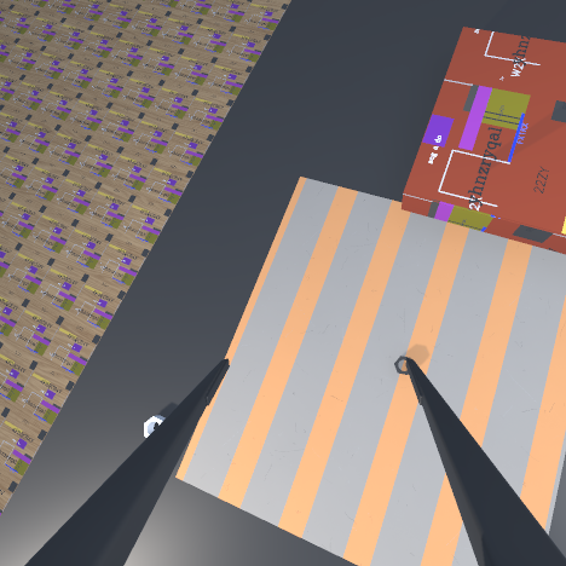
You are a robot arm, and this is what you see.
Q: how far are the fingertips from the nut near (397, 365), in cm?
9.7 centimeters.
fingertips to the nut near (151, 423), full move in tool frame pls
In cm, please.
Left 13.6 centimeters; down 9.5 centimeters; forward 6.4 centimeters.
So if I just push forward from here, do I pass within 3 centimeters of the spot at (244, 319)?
No.
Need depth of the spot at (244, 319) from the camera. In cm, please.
29.4 centimeters.
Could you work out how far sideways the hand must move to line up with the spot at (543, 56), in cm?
Right 18.1 centimeters.
